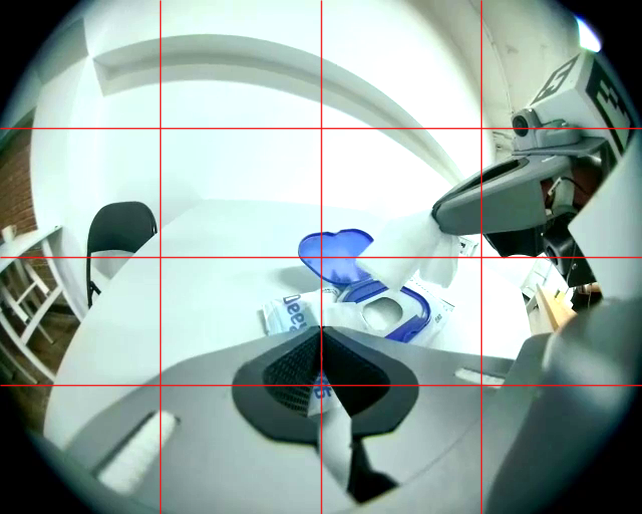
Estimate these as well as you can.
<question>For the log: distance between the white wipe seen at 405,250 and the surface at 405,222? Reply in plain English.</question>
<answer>It's about 24 mm.</answer>
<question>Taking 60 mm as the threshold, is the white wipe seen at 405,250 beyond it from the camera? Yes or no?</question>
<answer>Yes</answer>
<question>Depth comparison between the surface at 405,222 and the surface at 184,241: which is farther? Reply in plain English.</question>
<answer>I'd go with the surface at 184,241.</answer>
